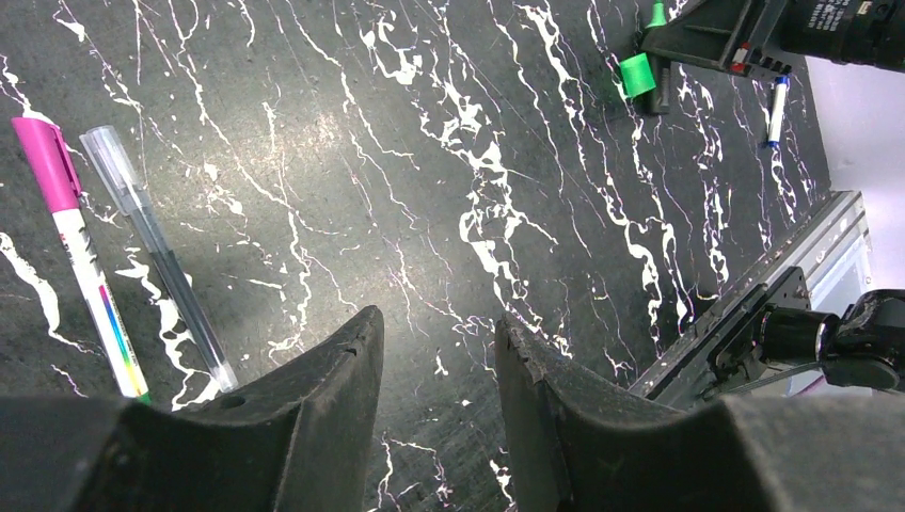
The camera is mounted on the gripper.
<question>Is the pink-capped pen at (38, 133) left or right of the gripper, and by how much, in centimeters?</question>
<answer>17.4 centimeters left or so.</answer>
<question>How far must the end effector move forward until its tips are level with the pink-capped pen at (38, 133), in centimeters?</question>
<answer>8.7 centimeters.</answer>
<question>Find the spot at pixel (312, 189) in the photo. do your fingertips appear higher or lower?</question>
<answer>The fingertips are lower in the photo.</answer>
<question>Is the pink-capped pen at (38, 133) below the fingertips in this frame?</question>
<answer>No.</answer>
